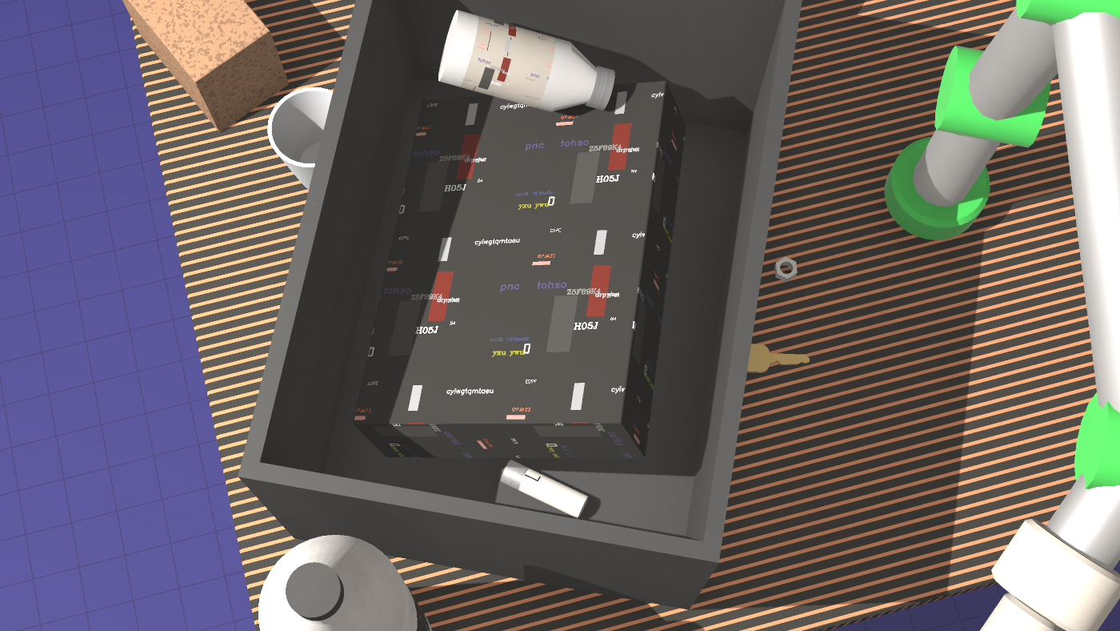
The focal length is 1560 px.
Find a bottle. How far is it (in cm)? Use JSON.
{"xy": [521, 66], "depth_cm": 110.0}
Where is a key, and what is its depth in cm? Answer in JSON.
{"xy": [766, 359], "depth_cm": 121.6}
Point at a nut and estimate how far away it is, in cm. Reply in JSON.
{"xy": [788, 263], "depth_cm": 123.9}
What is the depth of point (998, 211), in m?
1.258
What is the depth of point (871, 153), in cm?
127.4
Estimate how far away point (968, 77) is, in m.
1.061
